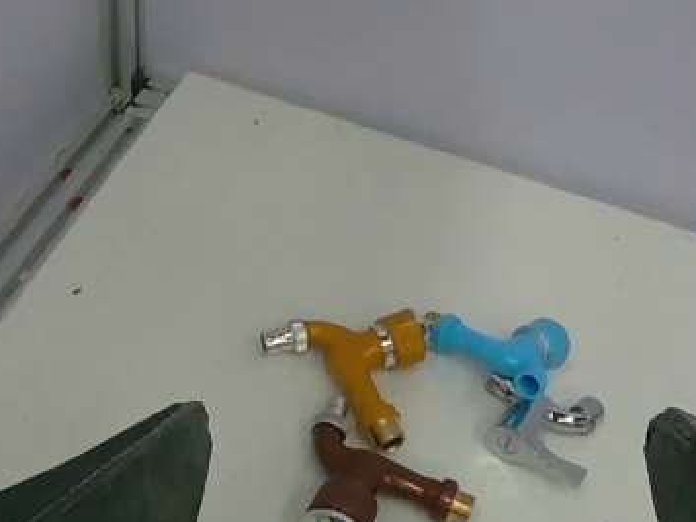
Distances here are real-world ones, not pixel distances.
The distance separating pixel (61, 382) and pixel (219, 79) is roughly 14.4 in.
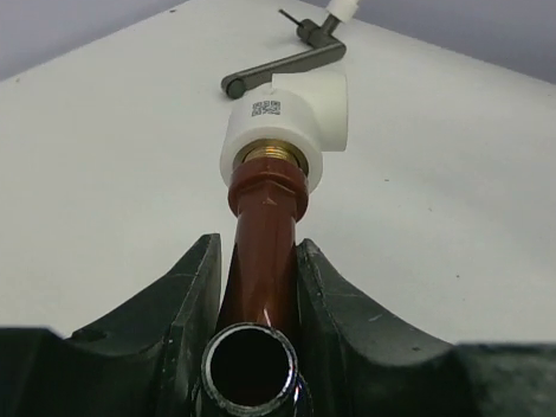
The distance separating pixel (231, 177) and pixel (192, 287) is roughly 2.5 in.
